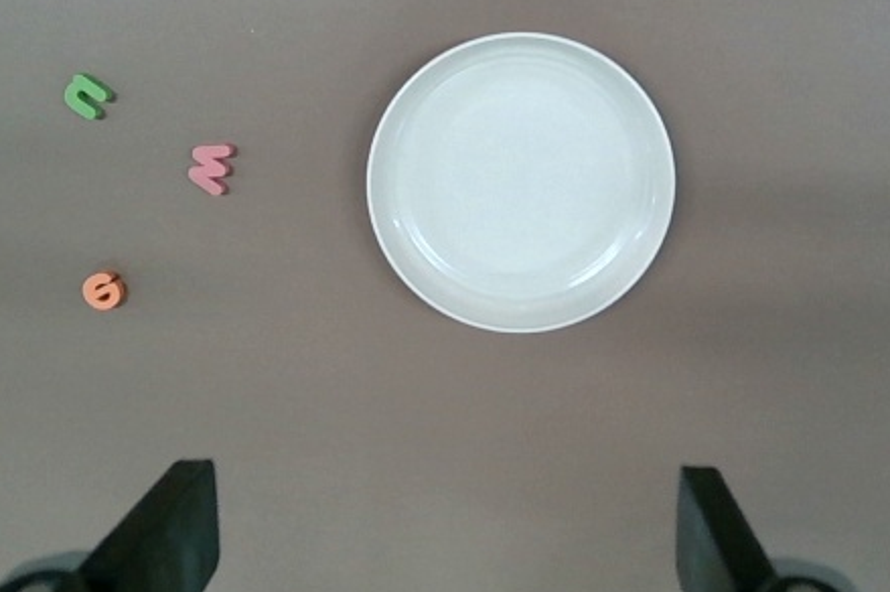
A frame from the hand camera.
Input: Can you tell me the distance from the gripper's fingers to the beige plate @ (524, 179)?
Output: 14.5 inches
